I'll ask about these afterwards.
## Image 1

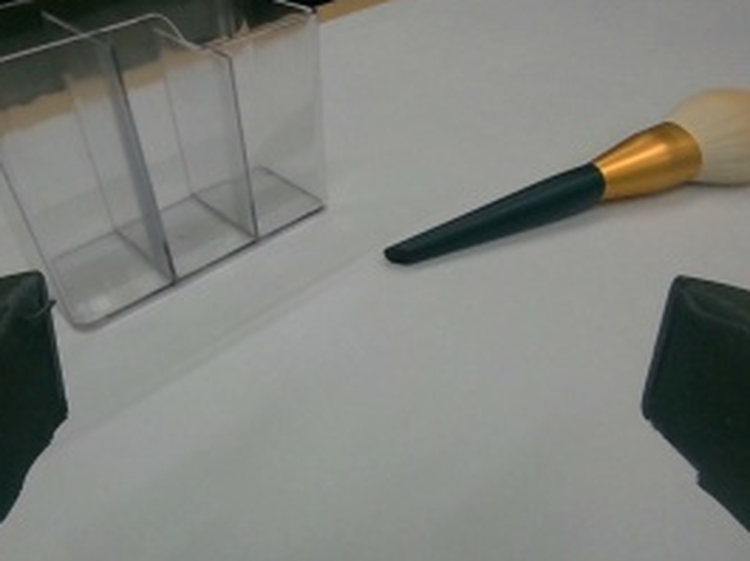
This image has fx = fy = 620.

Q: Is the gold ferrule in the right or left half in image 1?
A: Right.
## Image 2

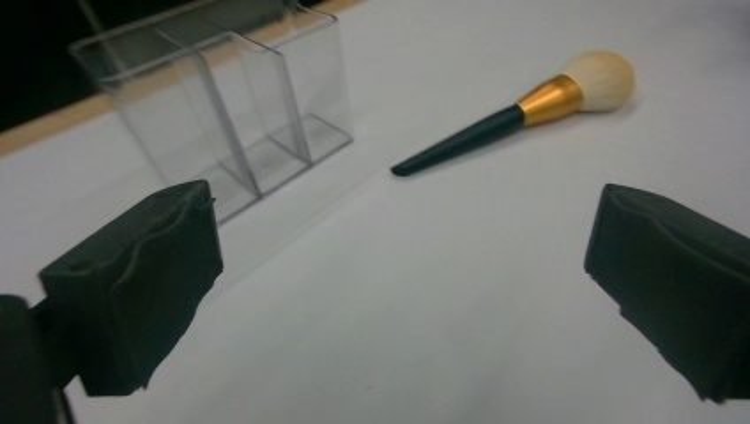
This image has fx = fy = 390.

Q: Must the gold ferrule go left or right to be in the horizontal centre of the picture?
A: Left.
